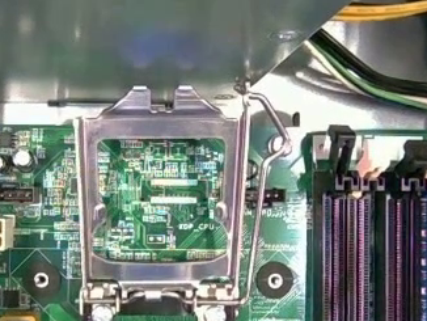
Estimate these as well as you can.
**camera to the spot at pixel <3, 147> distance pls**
15.8 cm

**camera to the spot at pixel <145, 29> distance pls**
10.2 cm

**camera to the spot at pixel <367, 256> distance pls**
17.3 cm

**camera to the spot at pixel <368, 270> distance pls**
17.3 cm

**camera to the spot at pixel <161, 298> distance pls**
16.1 cm

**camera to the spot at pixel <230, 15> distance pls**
9.6 cm

